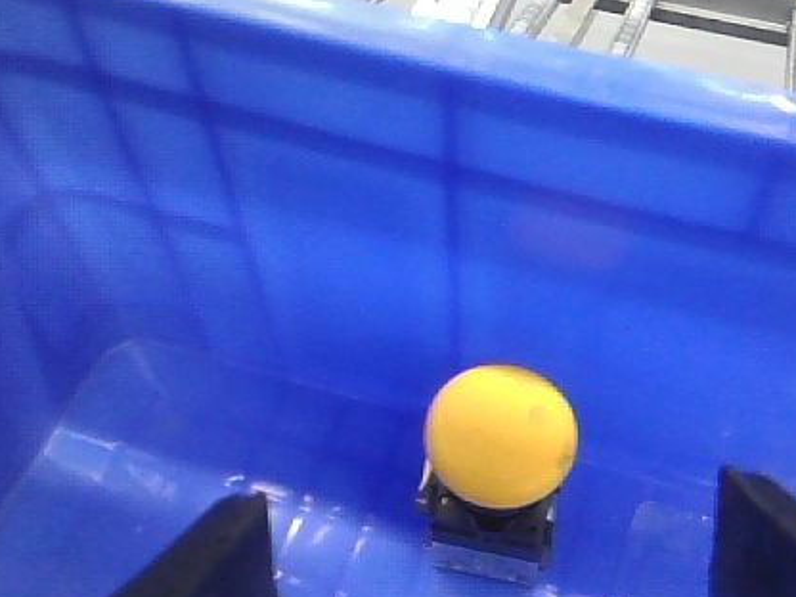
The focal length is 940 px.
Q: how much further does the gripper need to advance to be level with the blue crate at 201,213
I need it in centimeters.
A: The blue crate at 201,213: 15.8 centimeters.
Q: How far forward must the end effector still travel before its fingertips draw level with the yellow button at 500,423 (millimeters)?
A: 111 millimeters along the approach axis.
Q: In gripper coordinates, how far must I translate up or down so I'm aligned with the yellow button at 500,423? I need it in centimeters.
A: Shift 4.2 centimeters down.
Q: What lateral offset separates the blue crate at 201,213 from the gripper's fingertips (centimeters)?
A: Approximately 8.1 centimeters left.
